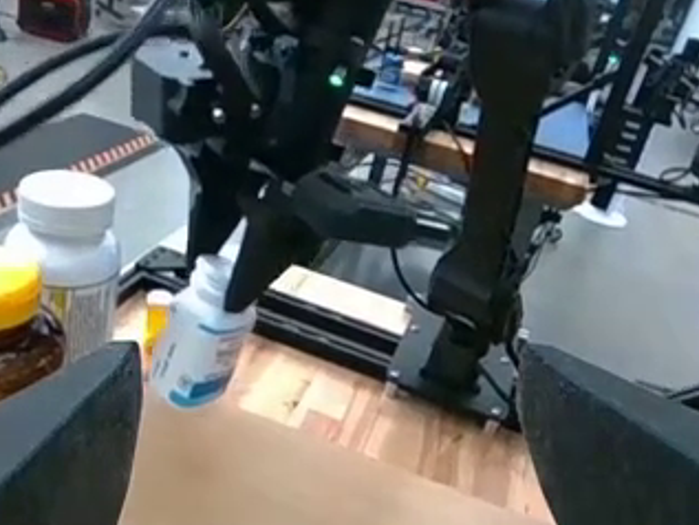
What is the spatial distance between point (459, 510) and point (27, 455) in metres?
0.394

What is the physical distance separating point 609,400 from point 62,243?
1.120ft

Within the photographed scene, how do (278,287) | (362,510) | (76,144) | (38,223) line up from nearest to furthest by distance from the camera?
(38,223) < (362,510) < (278,287) < (76,144)

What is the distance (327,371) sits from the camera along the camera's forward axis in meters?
0.778

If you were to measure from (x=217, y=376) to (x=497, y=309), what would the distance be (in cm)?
38.5

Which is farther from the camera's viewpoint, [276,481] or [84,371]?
[276,481]

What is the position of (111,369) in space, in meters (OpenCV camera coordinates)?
(-0.031, 0.014, 0.090)

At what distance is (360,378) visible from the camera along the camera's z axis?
779 millimetres

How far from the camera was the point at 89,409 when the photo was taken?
80mm

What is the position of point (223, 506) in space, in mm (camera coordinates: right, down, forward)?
(-69, 132, 383)

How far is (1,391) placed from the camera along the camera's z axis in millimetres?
279

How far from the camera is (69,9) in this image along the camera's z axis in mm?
4957

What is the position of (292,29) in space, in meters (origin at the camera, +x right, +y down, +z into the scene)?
(-0.026, -0.102, 0.309)

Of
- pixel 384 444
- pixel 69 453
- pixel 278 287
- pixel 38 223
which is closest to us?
pixel 69 453

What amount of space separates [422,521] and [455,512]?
0.025 metres

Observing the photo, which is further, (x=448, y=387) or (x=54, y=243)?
(x=448, y=387)

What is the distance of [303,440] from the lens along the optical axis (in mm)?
448

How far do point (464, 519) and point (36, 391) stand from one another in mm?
380

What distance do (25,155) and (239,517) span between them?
3.242 m

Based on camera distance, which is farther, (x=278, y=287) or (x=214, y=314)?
(x=278, y=287)

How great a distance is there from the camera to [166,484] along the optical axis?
1.268 feet

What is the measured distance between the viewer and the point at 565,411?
0.096m

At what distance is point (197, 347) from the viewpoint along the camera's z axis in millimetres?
388
